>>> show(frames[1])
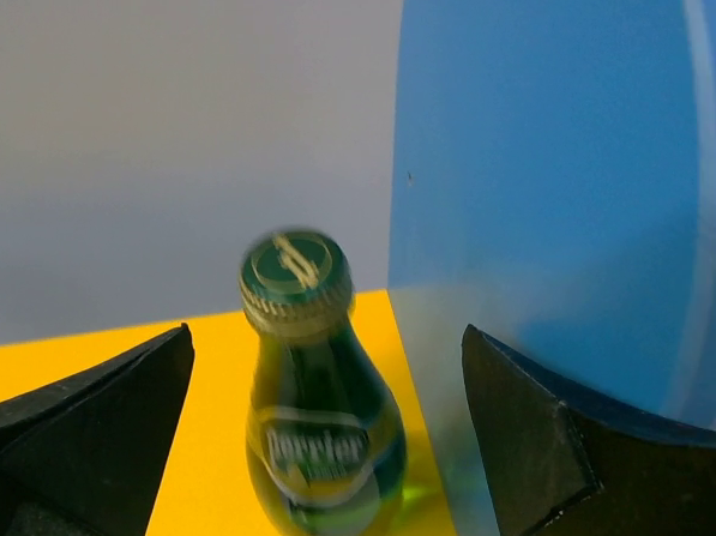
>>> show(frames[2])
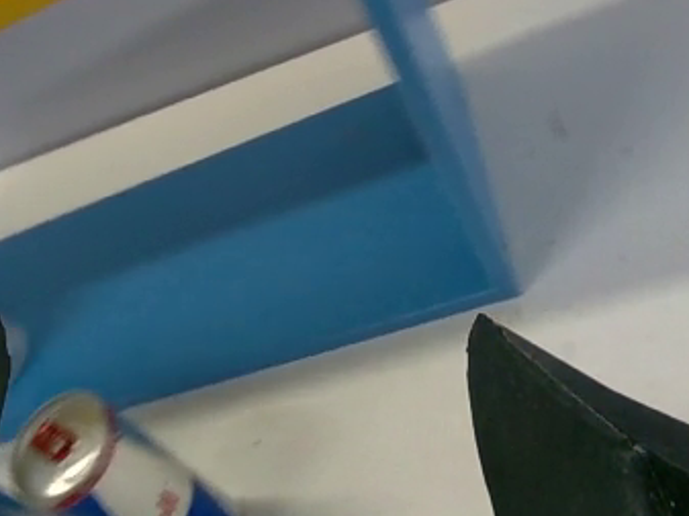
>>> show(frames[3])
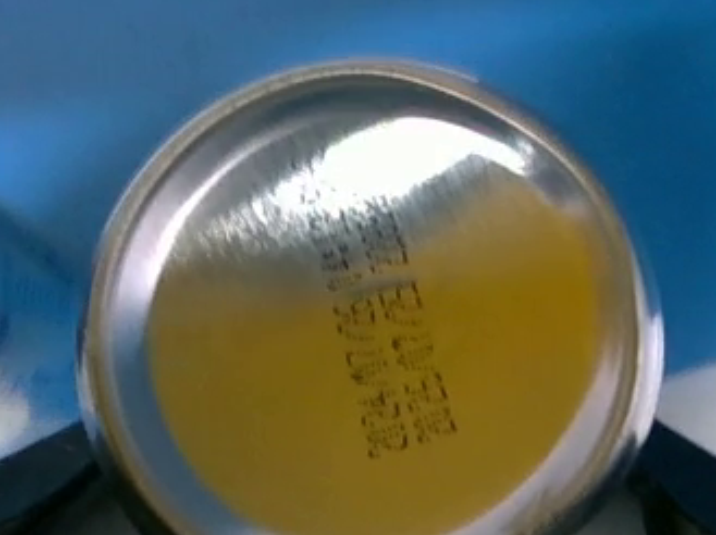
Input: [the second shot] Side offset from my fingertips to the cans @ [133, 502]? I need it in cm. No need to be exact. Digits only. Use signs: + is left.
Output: 5
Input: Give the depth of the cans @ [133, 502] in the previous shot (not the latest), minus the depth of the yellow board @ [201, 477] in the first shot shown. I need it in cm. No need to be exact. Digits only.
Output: 9
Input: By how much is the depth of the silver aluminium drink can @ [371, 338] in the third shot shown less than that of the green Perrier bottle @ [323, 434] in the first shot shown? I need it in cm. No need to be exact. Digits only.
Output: 5
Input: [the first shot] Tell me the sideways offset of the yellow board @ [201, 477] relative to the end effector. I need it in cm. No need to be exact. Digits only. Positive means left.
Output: 7
